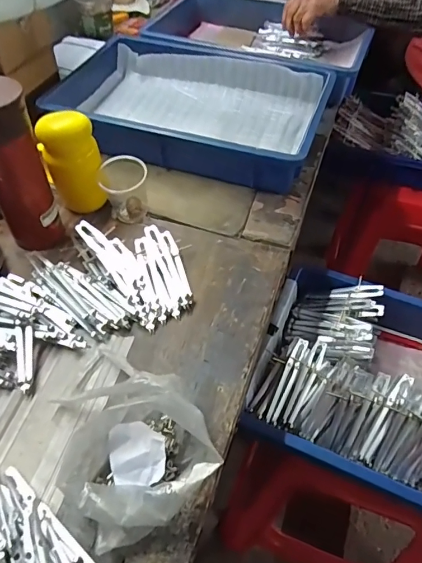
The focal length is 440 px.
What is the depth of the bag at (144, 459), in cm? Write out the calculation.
Opposite edges: (99, 348), (181, 508)
True size ≈ 16.5 cm
Apparent size = sqrt((181 - 99)^2 + (508 - 348)^2) = 180 px
Depth = focal length * true size / apparent size = 440 * 16.5 / 180 = 40.3 cm
